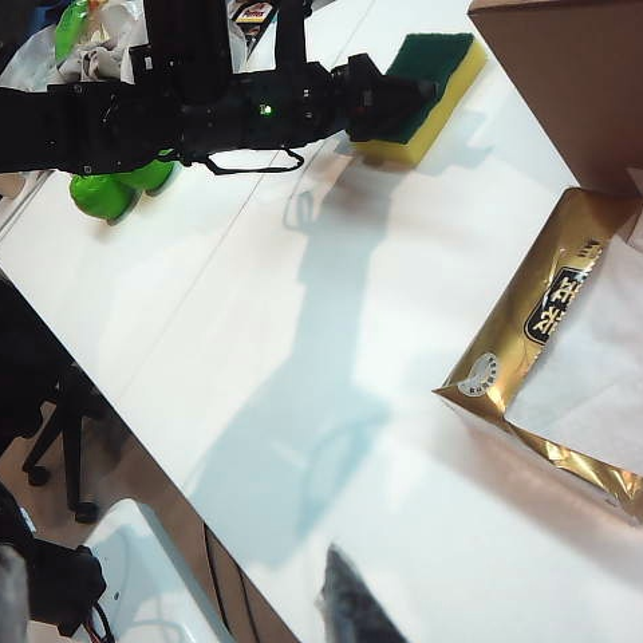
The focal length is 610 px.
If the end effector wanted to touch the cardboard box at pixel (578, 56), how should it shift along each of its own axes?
To get to the cardboard box at pixel (578, 56): 14.3 centimetres right, 4.3 centimetres up and 20.6 centimetres forward.
